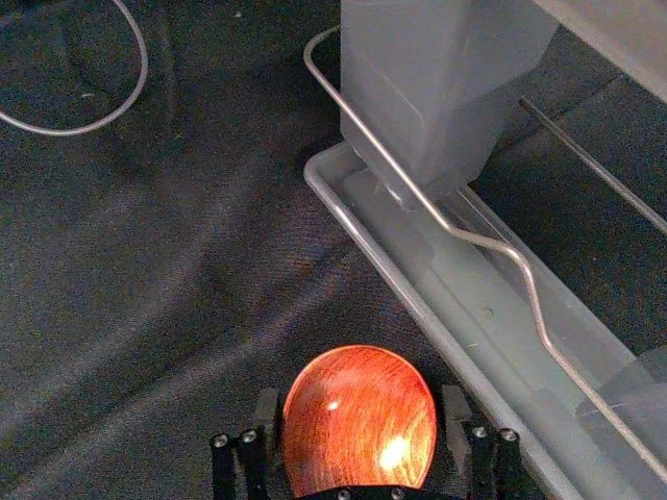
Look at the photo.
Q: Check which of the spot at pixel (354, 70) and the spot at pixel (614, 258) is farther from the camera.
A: the spot at pixel (614, 258)
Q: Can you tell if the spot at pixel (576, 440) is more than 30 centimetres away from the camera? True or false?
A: false
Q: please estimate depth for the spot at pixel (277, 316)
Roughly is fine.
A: 20 centimetres
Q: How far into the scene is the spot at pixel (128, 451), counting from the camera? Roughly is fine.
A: 18 centimetres
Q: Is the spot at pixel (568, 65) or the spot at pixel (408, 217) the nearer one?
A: the spot at pixel (408, 217)
